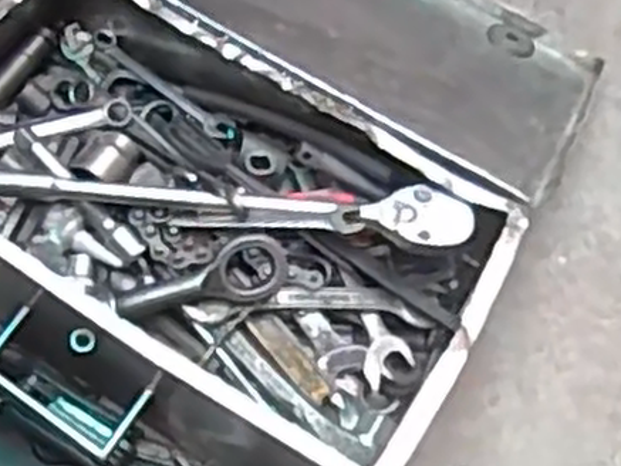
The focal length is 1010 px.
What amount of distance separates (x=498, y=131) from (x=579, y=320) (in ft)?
0.514

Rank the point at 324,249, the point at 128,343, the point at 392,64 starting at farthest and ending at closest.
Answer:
the point at 392,64
the point at 324,249
the point at 128,343

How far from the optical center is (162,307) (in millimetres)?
671

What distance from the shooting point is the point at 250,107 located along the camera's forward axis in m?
0.765

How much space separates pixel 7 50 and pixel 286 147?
0.796ft

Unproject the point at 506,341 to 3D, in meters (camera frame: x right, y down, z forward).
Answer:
(0.141, 0.079, 0.789)

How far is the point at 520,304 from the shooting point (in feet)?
2.661

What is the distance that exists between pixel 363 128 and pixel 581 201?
231mm

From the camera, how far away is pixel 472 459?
2.437 feet

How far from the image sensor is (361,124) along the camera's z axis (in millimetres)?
732

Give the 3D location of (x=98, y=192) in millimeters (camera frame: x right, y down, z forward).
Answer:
(-146, -28, 687)

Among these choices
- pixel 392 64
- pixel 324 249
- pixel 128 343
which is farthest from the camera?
pixel 392 64

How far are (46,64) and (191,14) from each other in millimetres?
139

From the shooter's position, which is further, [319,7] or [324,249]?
[319,7]

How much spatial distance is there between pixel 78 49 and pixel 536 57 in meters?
0.395

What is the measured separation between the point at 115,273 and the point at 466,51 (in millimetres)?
369

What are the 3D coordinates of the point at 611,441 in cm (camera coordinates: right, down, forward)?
(20.8, 14.6, 77.8)

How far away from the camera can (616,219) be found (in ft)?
2.856

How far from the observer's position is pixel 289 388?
26.92 inches

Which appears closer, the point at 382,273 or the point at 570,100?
the point at 382,273

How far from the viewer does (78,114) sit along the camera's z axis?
73.8 centimetres

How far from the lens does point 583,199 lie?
2.854 feet

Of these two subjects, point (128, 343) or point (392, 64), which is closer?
point (128, 343)
